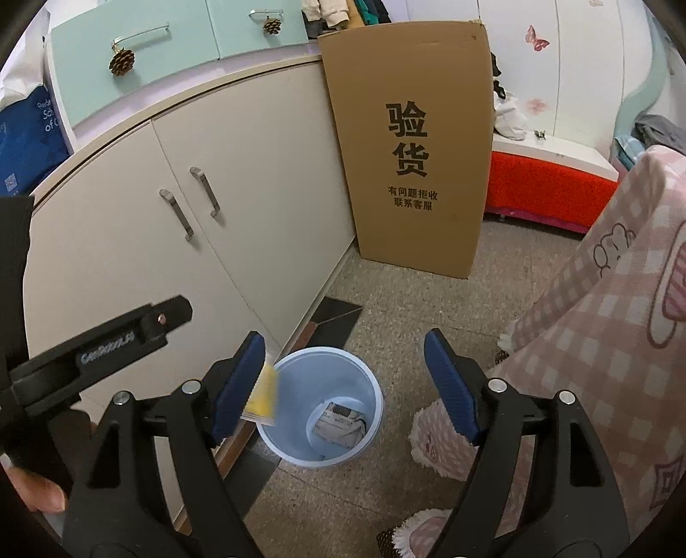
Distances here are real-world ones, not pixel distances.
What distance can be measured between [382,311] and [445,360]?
796 mm

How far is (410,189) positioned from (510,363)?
26.34 inches

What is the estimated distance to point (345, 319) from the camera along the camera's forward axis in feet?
2.87

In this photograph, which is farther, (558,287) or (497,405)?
(558,287)

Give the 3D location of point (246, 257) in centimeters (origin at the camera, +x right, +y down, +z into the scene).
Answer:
(-21.4, -1.5, 55.1)

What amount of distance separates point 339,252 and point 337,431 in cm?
59.7

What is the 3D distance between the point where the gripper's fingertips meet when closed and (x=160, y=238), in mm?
383

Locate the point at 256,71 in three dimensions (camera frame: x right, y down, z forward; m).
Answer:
(-0.188, -0.410, 0.428)

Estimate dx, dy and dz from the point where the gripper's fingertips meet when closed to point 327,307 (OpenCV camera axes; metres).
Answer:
(-0.063, 0.113, 0.794)

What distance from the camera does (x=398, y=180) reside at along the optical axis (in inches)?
29.66

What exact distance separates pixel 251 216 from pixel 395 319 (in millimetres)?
549

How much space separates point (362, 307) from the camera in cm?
89.7

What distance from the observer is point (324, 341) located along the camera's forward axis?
0.83 metres

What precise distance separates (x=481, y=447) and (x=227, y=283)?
54.2cm

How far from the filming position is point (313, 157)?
2.255 ft

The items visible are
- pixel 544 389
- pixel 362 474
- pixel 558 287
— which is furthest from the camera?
pixel 362 474

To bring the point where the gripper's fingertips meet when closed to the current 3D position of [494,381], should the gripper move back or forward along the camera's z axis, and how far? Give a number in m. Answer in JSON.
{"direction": "back", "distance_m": 0.058}

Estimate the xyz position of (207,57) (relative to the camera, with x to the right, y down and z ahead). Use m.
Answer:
(-0.305, -0.457, 0.390)

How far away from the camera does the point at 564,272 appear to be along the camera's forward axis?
0.711ft

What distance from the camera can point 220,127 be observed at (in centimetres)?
40.5

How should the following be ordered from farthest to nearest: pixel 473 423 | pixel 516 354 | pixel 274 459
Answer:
pixel 274 459, pixel 516 354, pixel 473 423

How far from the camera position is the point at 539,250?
90.9cm

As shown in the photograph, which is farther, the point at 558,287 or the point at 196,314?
the point at 196,314

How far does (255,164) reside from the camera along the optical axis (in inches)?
20.14

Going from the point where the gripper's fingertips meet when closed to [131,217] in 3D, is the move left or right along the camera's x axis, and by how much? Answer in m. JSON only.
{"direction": "left", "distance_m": 0.321}

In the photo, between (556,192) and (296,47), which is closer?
(296,47)

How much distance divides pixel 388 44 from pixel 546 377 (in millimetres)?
693
